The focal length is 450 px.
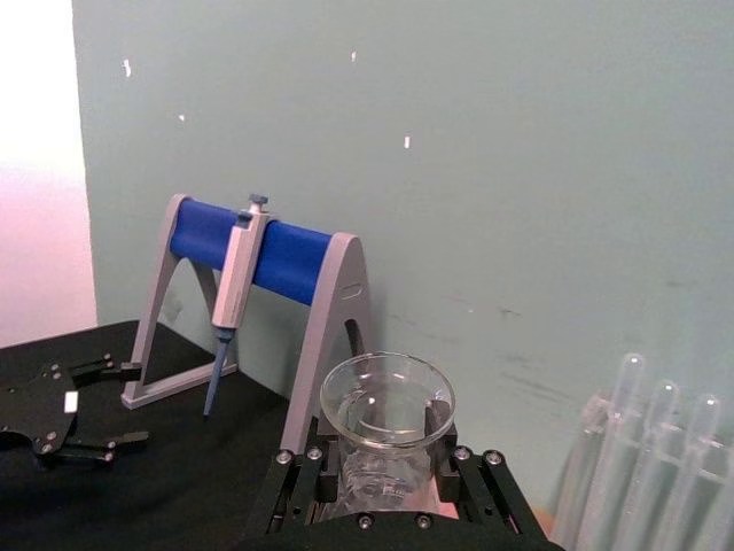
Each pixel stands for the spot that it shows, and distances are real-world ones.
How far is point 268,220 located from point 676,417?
0.387 m

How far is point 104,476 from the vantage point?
0.457 metres

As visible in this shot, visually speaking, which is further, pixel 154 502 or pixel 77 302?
pixel 77 302

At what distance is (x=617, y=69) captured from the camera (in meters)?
0.326

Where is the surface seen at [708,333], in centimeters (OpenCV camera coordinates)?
(24.3, 4.1, 31.6)

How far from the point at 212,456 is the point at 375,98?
1.406 feet

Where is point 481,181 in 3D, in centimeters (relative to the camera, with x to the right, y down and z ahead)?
(10.5, -8.5, 40.7)

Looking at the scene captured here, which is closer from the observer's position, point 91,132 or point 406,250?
point 406,250

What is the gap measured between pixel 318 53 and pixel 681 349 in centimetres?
45.3

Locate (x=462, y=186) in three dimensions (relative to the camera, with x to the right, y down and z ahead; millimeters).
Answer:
(91, -83, 419)

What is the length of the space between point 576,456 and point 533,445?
0.039 m

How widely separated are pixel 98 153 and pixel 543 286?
914mm

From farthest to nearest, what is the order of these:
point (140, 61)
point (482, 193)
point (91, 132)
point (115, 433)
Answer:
point (91, 132)
point (140, 61)
point (115, 433)
point (482, 193)

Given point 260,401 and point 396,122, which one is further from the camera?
point 260,401

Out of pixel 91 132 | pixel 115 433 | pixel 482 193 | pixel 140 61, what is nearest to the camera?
pixel 482 193

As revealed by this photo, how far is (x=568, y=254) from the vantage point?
1.210 feet

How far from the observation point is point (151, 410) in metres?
0.576

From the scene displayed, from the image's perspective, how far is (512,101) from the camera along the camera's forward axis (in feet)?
1.241

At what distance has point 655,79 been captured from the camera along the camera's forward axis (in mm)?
313

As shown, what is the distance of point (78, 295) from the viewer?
102.6 centimetres

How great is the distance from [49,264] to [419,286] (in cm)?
88.9

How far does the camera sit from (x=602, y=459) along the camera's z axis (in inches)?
14.42

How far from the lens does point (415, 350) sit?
484 millimetres
